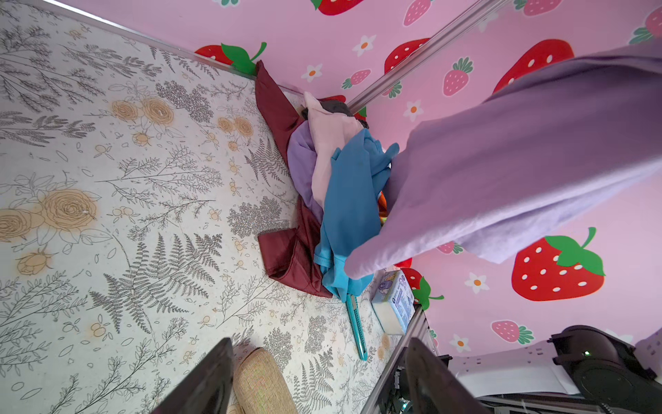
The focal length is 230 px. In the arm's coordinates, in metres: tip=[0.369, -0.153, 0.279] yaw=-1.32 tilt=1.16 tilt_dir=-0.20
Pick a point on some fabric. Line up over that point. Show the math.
Fabric: pixel (359, 163)
Spot straight below the gripper: (152, 353)
Gap right in the picture ≈ 0.184 m
Gap up in the picture ≈ 0.257 m
Picture right, in the arm's axes = (cos(yaw), sin(yaw)) = (cos(-1.32), sin(-1.32)) = (0.248, -0.969)
Picture up, in the arm's axes = (-sin(yaw), cos(yaw)) = (0.969, 0.248)
Move = gap right × picture right + gap up × picture up = 0.184 × (0.248, -0.969) + 0.257 × (0.969, 0.248) = (0.295, -0.115) m
Target = tip + move = (0.369, -0.153) + (0.295, -0.115) = (0.664, -0.268) m
Distance to move = √(0.295² + (-0.115)²) = 0.317 m
Lined up to begin with (within 0.02 m)? 0.317 ≥ 0.02, so no
